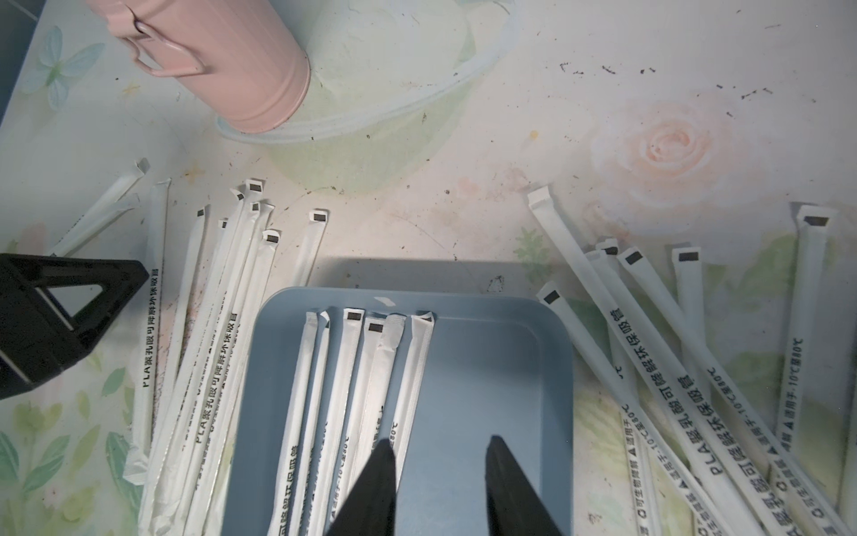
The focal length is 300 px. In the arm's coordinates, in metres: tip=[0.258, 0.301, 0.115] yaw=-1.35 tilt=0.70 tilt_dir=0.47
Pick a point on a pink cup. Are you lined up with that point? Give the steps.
Pink cup: pixel (227, 47)
Spot straight below the gripper: (467, 397)
Error right in the picture ≈ -0.152 m
Error up in the picture ≈ 0.216 m
Picture right, in the arm's axes = (cos(yaw), sin(yaw)) = (cos(-1.35), sin(-1.35)) = (0.219, -0.976)
Picture up, in the arm's axes = (-sin(yaw), cos(yaw)) = (0.976, 0.219)
Move = error right · picture right + error up · picture up = -0.152 · (0.219, -0.976) + 0.216 · (0.976, 0.219) = (0.178, 0.196) m
Target = tip + move = (0.258, 0.301) + (0.178, 0.196) = (0.436, 0.497) m
Length of the move = √(0.178² + 0.196²) = 0.265 m
Lined up (within 0.02 m)? 0.265 ≥ 0.02, so no
